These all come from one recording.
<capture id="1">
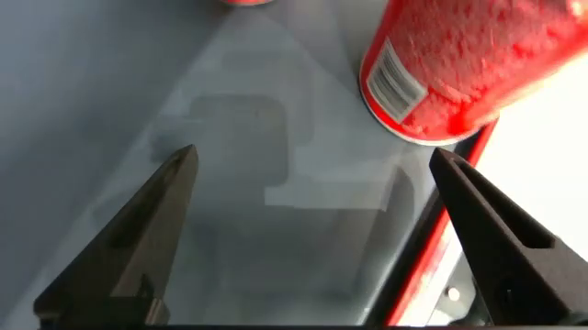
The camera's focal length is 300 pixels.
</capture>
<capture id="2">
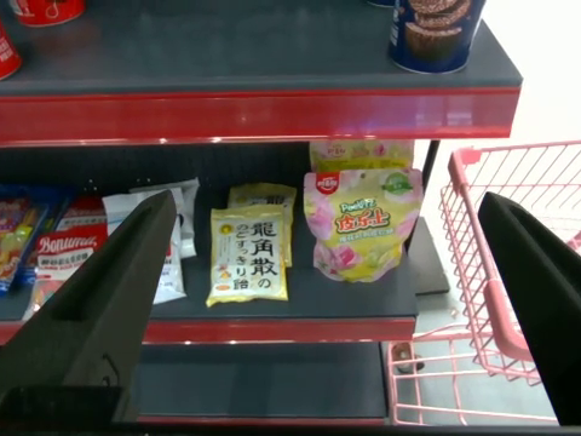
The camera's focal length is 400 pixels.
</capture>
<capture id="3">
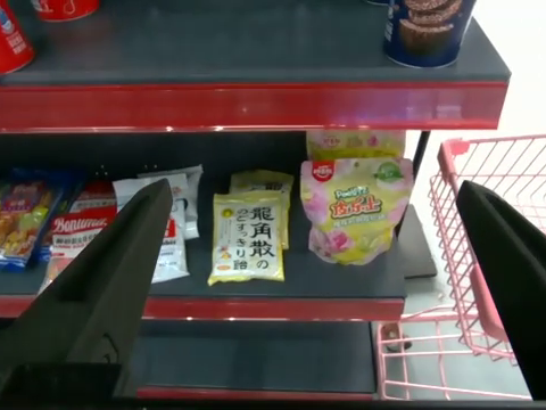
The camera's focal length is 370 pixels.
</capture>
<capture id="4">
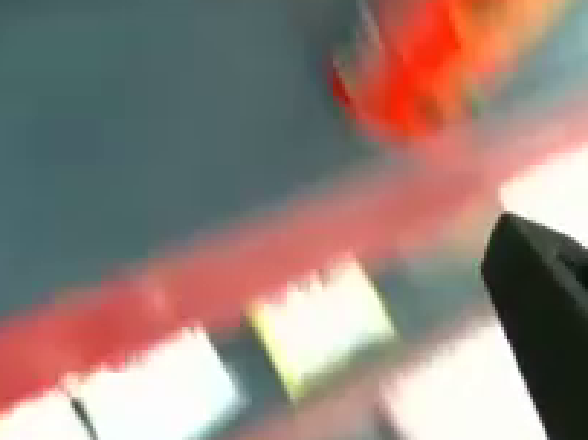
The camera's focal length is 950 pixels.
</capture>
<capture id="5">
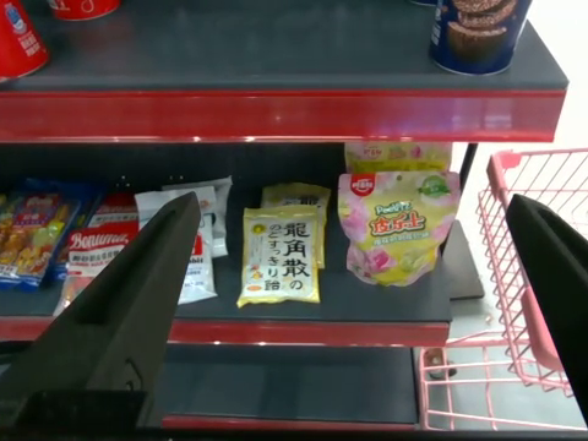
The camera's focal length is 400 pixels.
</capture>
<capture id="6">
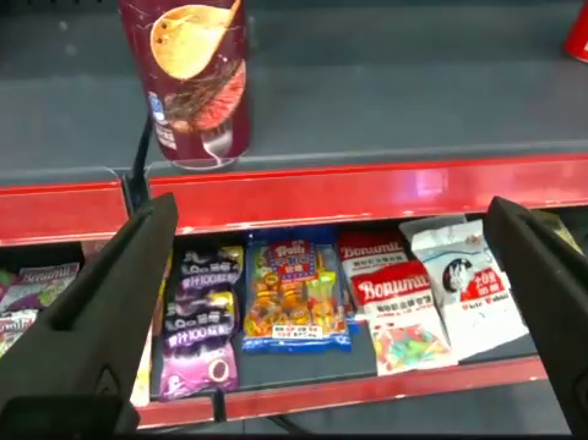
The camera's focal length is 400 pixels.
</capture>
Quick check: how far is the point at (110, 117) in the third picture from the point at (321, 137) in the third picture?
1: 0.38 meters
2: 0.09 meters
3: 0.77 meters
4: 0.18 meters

1

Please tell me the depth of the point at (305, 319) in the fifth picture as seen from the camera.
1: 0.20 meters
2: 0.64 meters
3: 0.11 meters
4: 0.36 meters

2

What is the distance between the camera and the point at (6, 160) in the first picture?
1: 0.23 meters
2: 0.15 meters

2

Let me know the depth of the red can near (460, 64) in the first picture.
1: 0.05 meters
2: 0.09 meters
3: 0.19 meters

2

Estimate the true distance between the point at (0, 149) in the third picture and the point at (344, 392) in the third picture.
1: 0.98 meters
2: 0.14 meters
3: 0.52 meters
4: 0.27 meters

1

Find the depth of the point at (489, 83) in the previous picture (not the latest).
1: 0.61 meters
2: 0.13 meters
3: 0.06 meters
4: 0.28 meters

4

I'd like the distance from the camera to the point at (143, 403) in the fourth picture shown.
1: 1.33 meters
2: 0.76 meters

2

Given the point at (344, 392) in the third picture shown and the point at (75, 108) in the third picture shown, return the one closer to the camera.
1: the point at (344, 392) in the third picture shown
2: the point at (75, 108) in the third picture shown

2

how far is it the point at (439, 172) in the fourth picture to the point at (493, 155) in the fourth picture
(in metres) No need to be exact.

0.04 meters

